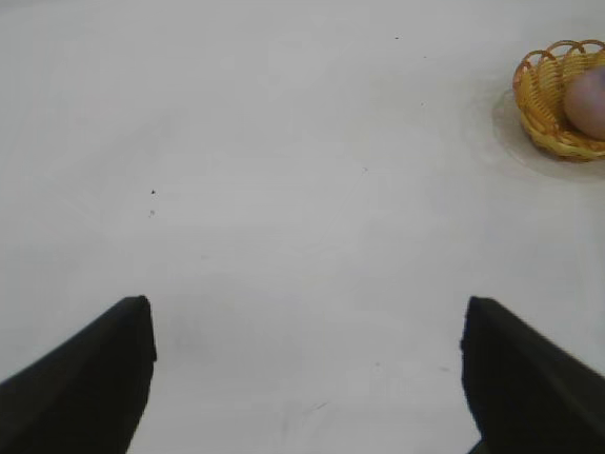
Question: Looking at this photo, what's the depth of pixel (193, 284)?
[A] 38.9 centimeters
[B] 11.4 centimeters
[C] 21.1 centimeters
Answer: [A] 38.9 centimeters

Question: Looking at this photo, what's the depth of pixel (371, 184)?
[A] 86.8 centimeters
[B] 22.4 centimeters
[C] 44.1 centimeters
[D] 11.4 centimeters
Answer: [C] 44.1 centimeters

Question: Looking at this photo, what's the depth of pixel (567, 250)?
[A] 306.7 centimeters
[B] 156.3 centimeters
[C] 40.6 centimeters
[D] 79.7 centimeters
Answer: [C] 40.6 centimeters

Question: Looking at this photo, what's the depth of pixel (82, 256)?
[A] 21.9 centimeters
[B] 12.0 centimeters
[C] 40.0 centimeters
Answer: [C] 40.0 centimeters

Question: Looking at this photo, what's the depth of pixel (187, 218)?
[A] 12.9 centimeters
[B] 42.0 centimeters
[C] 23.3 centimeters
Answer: [B] 42.0 centimeters

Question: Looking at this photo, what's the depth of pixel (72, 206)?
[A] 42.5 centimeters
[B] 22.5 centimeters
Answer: [A] 42.5 centimeters

